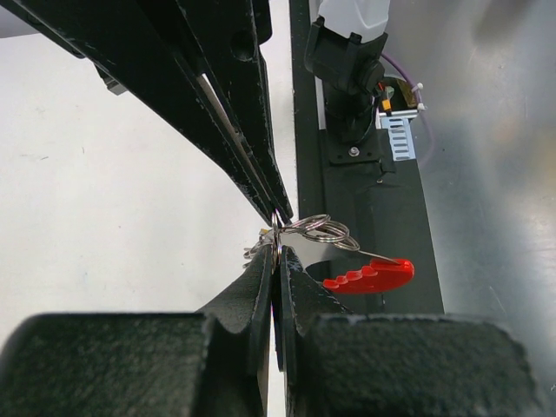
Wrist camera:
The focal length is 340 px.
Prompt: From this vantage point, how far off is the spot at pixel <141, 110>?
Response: 55.8 cm

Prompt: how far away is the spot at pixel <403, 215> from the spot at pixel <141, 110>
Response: 44.0 cm

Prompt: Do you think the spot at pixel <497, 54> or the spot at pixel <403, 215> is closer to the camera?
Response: the spot at pixel <403, 215>

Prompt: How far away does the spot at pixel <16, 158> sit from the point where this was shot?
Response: 55.9 cm

